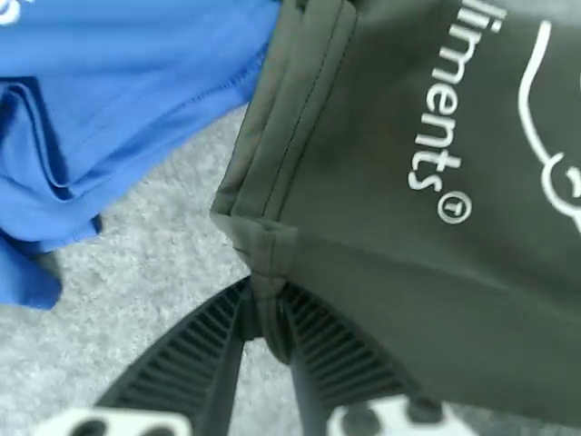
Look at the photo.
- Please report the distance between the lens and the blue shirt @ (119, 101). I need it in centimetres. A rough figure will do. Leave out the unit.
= 17
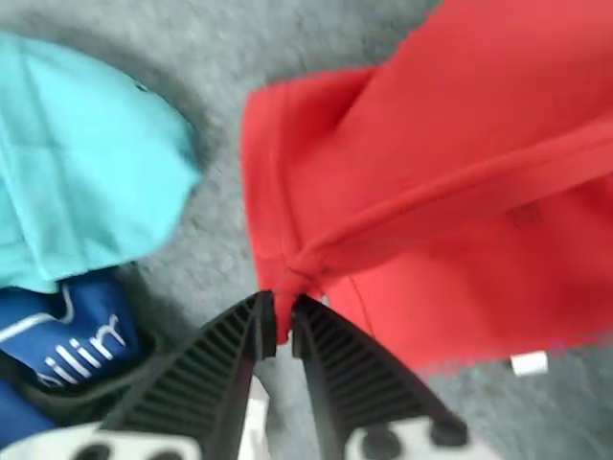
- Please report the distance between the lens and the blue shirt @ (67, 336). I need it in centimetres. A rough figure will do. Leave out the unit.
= 19
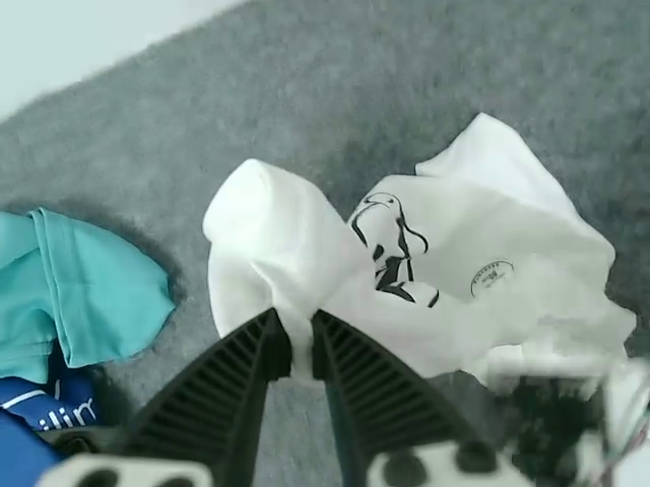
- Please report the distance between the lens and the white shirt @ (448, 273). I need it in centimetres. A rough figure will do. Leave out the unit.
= 28
